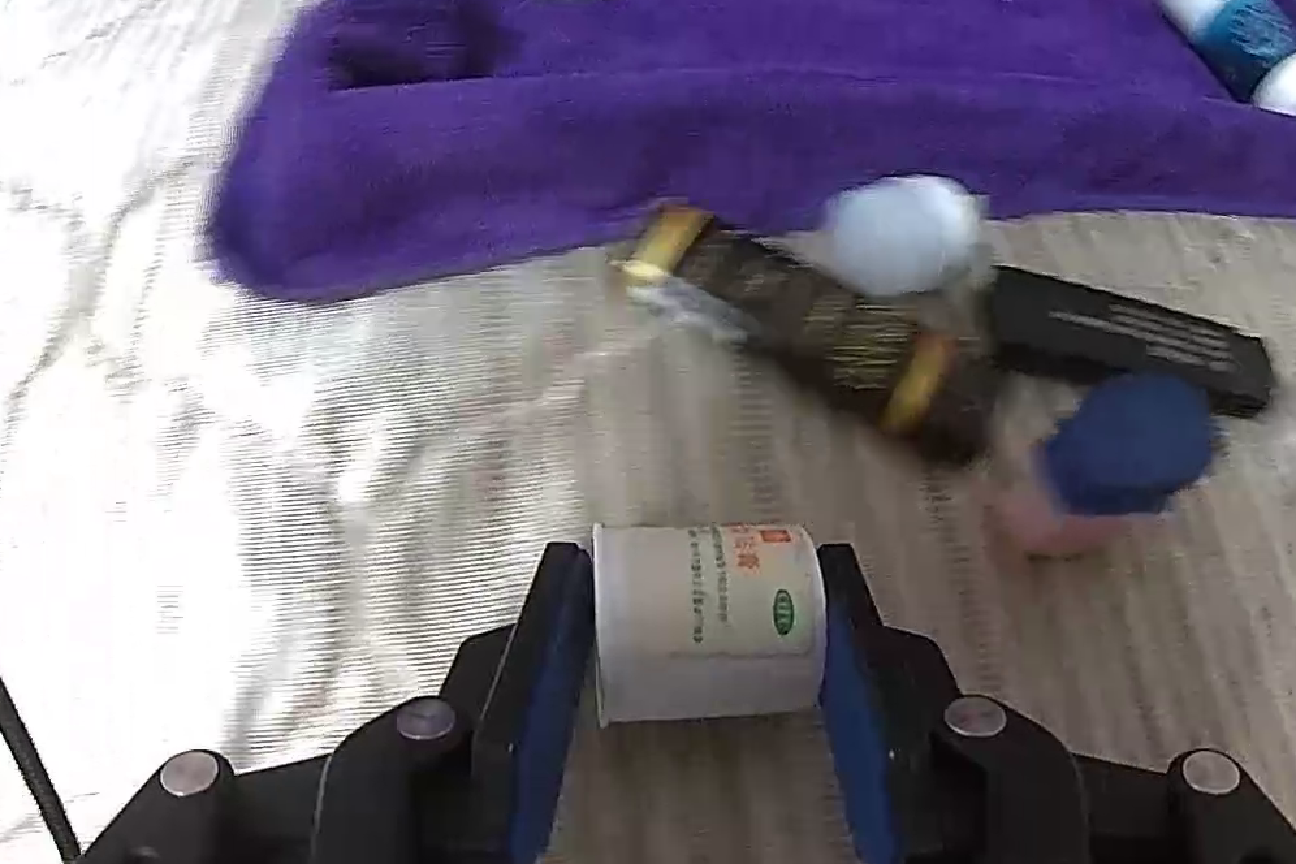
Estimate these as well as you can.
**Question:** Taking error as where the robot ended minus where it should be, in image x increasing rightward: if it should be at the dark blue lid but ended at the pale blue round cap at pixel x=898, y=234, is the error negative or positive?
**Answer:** negative

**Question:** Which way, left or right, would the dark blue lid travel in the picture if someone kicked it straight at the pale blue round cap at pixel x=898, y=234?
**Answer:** left

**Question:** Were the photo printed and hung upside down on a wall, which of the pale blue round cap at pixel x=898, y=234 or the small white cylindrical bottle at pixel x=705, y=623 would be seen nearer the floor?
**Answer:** the pale blue round cap

